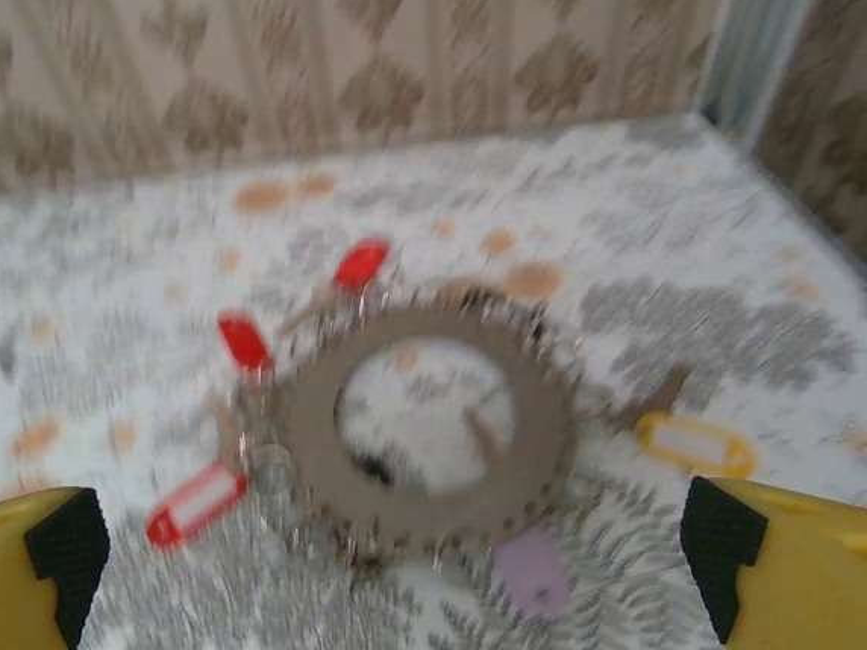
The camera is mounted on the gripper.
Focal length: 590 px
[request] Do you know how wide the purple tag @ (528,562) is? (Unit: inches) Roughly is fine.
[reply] ~1 inch
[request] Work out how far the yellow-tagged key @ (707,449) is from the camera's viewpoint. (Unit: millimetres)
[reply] ~259 millimetres
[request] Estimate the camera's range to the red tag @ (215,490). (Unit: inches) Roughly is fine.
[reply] ~10 inches
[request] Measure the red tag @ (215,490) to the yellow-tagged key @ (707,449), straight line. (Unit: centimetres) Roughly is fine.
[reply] ~22 centimetres
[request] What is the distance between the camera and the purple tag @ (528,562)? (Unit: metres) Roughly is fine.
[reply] ~0.23 metres
